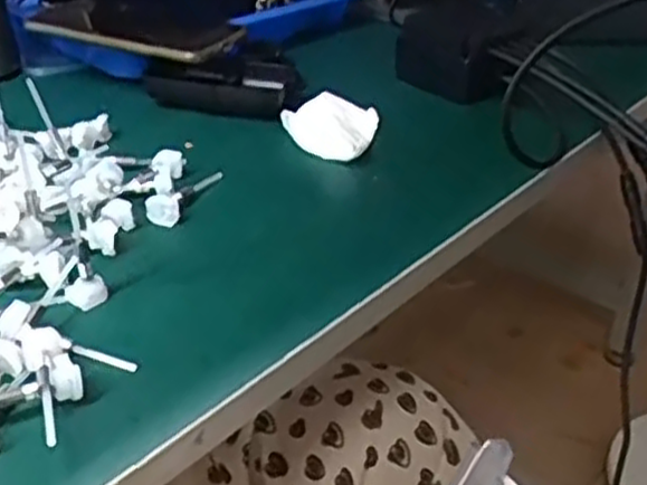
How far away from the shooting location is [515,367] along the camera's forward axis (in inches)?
52.23

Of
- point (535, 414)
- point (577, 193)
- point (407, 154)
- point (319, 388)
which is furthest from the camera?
point (535, 414)

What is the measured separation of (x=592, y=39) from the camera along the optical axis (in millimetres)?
686

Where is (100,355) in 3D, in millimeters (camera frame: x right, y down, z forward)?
(-99, 50, 362)

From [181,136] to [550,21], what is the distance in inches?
12.60

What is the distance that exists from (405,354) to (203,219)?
896mm

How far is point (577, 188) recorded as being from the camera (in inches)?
43.48

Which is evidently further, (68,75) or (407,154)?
(68,75)

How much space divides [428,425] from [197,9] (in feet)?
1.302

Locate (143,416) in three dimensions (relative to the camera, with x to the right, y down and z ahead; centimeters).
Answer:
(-7.4, 7.2, 33.7)

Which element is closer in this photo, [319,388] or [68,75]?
[319,388]

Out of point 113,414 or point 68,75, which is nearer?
point 113,414

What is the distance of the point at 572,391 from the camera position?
127.9 cm

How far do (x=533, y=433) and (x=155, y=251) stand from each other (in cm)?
95.2

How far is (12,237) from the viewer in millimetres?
415

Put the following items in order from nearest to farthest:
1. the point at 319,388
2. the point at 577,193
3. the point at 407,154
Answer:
the point at 407,154, the point at 319,388, the point at 577,193

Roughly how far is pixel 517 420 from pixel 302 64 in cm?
82.5

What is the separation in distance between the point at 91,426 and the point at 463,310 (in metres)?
1.076

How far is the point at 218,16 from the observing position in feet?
2.292

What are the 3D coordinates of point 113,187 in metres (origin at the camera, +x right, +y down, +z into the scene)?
(-0.124, -0.033, 0.482)

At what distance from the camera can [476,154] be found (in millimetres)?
506

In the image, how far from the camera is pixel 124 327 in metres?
0.378

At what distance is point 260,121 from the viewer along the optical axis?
0.570m
